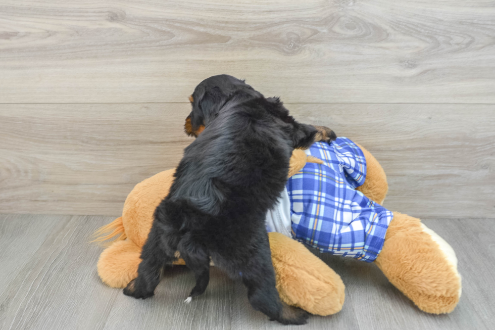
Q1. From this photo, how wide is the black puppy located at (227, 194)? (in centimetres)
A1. Somewhere near 12.4 centimetres.

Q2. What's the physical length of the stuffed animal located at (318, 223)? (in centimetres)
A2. 45.7 centimetres.

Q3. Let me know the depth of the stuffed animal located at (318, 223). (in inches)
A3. Somewhere near 24.7 inches.

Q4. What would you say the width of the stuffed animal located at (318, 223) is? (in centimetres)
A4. Something like 22.2 centimetres.

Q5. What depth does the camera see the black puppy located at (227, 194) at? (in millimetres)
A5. It's roughly 557 millimetres from the lens.

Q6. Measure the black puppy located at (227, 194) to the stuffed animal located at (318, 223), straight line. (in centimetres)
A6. It comes to 14.1 centimetres.

